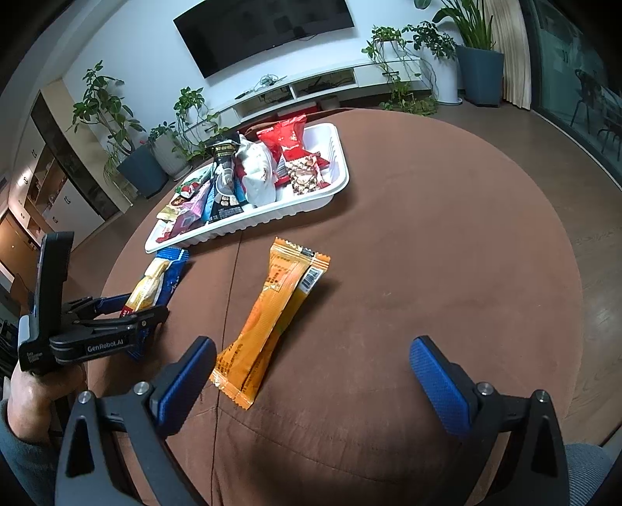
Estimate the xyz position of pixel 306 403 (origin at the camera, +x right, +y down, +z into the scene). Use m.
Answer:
(-0.003, 0.085, 0.136)

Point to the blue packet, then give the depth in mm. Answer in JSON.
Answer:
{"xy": [163, 285], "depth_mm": 225}

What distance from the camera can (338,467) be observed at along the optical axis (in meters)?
0.10

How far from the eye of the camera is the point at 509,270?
0.14m

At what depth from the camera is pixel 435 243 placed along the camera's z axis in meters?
0.18

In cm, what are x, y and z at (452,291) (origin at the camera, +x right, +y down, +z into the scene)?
(10.1, 1.5, 14.8)

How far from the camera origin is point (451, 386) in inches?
2.63

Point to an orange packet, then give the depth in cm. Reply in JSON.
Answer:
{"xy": [272, 319], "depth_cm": 14.7}

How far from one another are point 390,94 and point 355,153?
205.5 centimetres

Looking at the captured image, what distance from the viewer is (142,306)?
19.9cm

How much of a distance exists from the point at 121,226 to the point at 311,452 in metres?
2.94

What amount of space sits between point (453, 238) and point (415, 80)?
203.5 cm

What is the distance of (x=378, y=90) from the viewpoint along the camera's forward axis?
63.65 inches

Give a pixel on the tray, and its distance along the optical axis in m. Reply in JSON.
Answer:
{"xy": [277, 209], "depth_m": 0.234}

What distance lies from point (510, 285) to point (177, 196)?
1.397 ft

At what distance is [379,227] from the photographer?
8.05 inches

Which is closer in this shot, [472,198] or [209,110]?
[472,198]

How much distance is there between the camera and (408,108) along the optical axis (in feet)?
4.64

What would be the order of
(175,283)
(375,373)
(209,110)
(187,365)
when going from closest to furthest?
(187,365) → (375,373) → (175,283) → (209,110)

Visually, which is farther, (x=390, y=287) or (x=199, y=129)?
(x=199, y=129)
